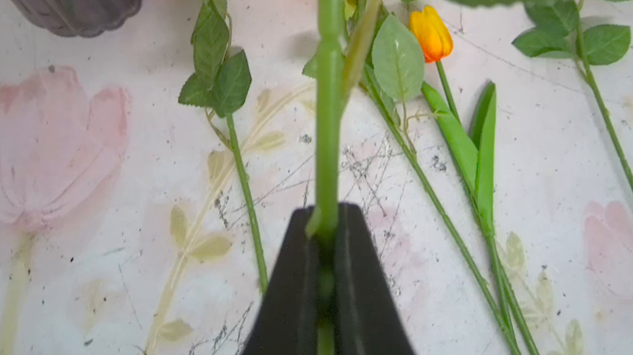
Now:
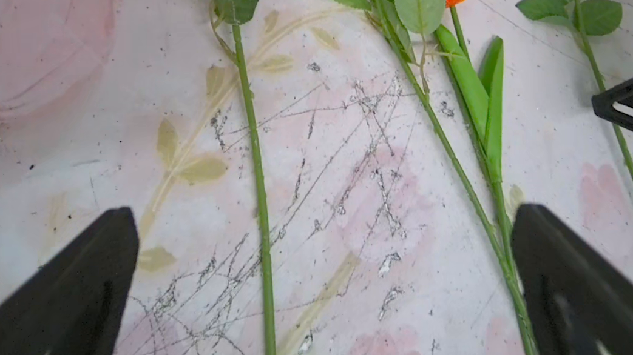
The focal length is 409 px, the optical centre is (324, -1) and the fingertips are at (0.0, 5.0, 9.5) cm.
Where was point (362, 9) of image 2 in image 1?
[346, 78]
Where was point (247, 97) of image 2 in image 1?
[243, 178]
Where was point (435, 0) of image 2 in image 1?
[414, 65]
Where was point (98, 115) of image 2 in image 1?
[120, 208]
